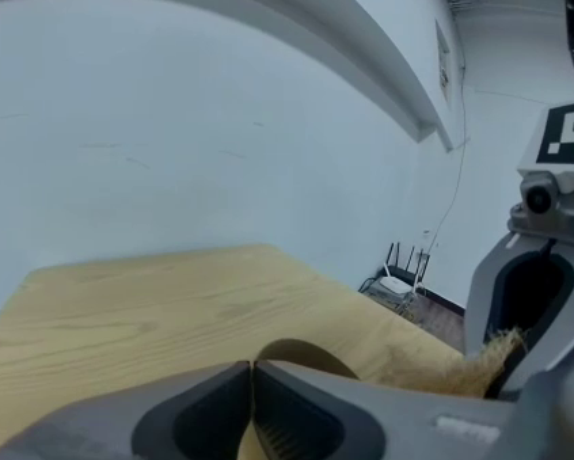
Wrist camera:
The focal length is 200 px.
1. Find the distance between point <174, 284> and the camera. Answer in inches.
11.4 inches
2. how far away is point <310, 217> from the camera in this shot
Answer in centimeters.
71.5 centimeters
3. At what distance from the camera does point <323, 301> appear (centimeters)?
32.9 centimeters
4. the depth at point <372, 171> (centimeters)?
93.3 centimeters
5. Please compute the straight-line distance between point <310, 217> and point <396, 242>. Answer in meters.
0.990 meters
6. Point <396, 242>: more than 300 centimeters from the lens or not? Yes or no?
no
